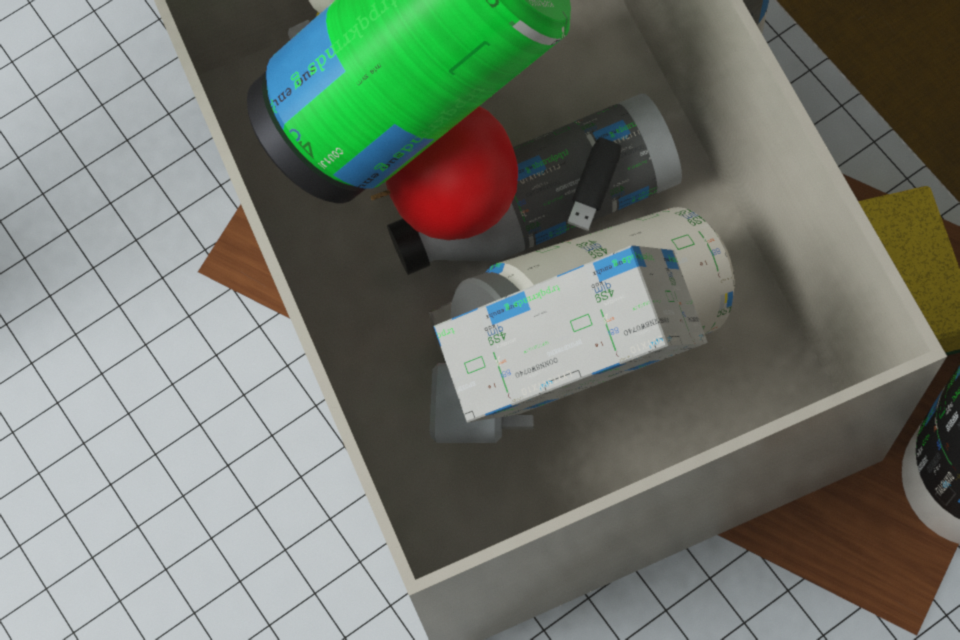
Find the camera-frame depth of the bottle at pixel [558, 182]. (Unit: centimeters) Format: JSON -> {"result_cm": 93.1}
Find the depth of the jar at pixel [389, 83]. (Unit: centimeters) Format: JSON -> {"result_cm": 78.9}
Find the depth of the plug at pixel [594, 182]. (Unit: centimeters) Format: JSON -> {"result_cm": 92.2}
